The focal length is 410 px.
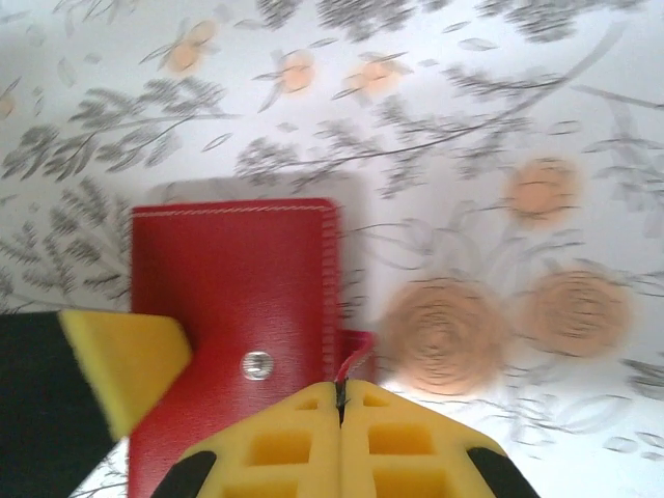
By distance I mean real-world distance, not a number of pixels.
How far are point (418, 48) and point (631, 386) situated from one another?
125mm

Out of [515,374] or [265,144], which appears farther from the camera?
[265,144]

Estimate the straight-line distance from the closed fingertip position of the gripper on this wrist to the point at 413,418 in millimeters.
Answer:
26

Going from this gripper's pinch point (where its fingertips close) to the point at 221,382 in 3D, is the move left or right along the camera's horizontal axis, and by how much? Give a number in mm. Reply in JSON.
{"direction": "left", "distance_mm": 38}

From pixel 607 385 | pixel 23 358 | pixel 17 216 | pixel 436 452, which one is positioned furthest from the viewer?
pixel 17 216

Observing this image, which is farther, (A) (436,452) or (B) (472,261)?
(B) (472,261)

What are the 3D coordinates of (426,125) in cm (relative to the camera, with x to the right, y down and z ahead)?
(3.1, -4.1, 13.5)

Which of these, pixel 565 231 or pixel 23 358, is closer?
pixel 23 358

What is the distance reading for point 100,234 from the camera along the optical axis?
163 mm

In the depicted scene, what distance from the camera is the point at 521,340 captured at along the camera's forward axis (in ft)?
0.41

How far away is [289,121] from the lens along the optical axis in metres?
0.15

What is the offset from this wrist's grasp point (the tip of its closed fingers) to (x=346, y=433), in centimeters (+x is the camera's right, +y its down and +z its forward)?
(0.1, -0.5, -2.6)

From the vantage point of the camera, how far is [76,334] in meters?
0.10

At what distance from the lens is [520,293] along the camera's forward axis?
4.99 inches

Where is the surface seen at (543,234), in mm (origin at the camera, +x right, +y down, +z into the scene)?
(65, -4, 126)

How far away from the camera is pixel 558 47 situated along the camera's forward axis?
12.7cm

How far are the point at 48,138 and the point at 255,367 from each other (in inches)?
5.33

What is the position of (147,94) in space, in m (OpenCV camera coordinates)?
(-0.075, -0.061, 0.160)

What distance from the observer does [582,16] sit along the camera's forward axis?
4.94 inches

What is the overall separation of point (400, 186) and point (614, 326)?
3.06 inches

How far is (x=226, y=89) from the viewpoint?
0.500ft

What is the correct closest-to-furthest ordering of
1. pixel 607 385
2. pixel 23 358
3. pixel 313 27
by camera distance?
pixel 23 358 → pixel 607 385 → pixel 313 27

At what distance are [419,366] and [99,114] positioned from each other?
0.16 meters

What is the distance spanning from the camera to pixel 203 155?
6.04 inches

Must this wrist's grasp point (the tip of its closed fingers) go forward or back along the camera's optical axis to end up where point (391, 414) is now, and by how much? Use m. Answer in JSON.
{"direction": "back", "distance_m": 0.019}

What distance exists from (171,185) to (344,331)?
0.09m

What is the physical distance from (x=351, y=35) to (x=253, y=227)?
3.01 inches
